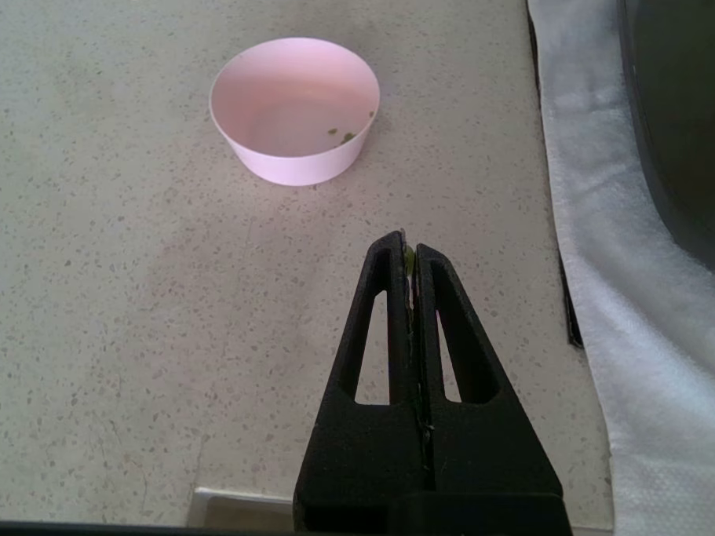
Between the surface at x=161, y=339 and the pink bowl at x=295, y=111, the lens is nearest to the surface at x=161, y=339.
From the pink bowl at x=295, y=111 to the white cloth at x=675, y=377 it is 12.8 inches.
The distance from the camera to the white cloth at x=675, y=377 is 11.7 inches.
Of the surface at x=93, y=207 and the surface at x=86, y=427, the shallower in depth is the surface at x=86, y=427.
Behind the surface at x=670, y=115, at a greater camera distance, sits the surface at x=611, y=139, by 3.9 inches.
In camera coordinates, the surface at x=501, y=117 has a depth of 16.2 inches.
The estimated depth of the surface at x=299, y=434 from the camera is 11.3 inches.
